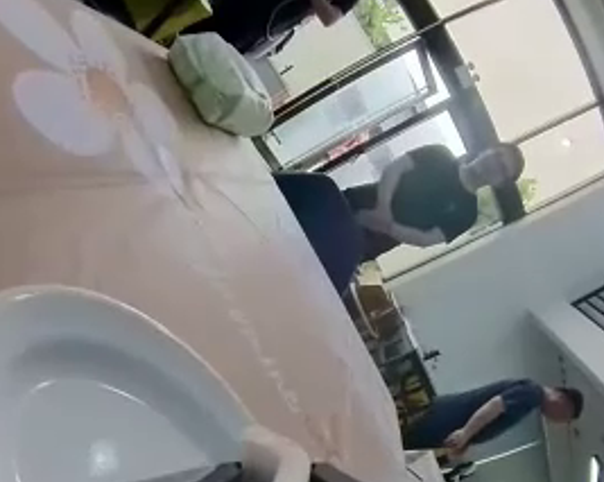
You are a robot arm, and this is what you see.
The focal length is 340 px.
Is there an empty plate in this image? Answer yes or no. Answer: yes
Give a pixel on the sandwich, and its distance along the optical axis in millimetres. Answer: I don't see the sandwich anywhere in the frame.
